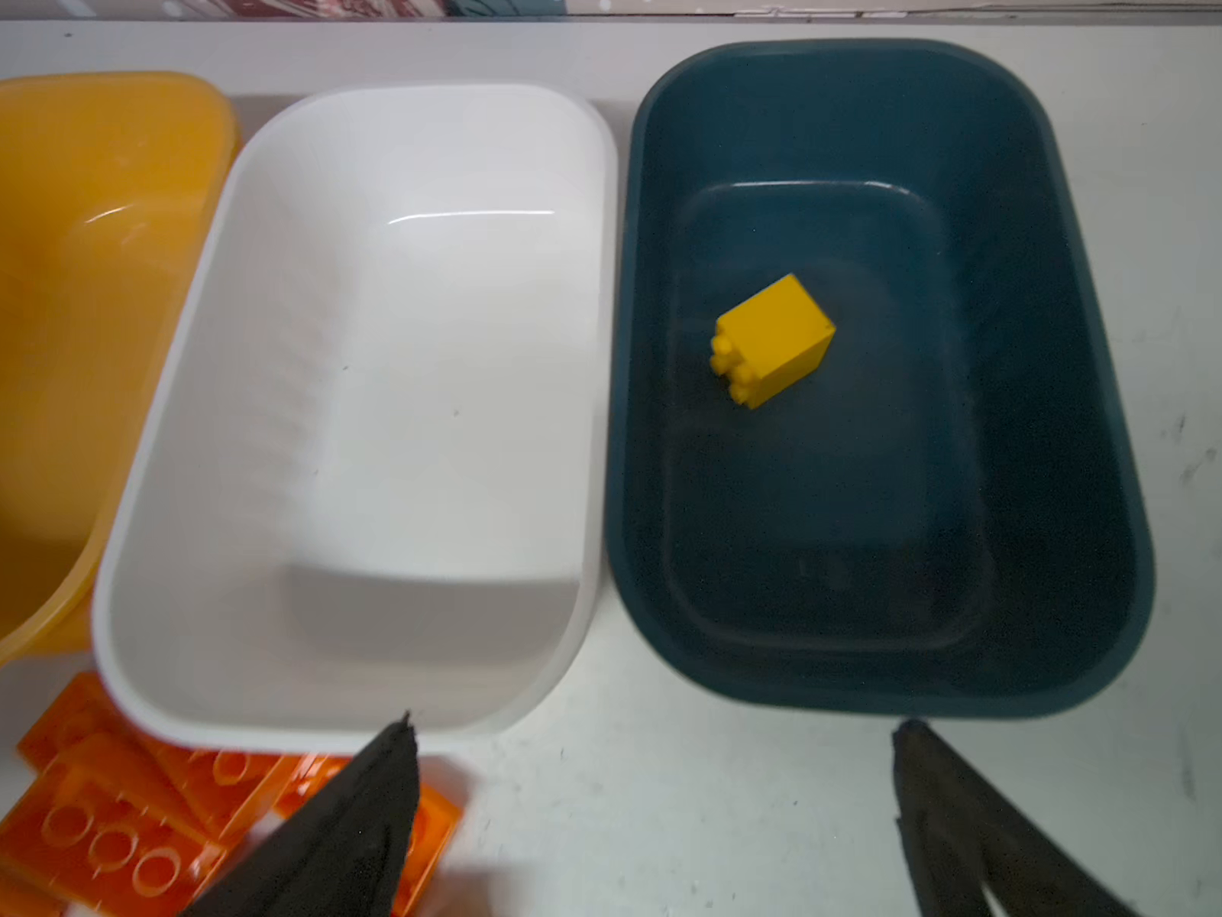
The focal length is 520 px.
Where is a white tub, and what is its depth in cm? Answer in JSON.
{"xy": [187, 476], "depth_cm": 18.8}
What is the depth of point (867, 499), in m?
0.22
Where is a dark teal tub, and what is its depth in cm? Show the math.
Position in the image: (1075, 476)
Edges: (880, 39), (880, 714)
Span in the image = 714 - 39 = 675 px
Real span ≈ 24.5 cm
Depth = focal length · real span / span in the image = 520 · 24.5 / 675 = 18.9 cm
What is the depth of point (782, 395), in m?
0.24
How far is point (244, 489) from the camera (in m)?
0.21
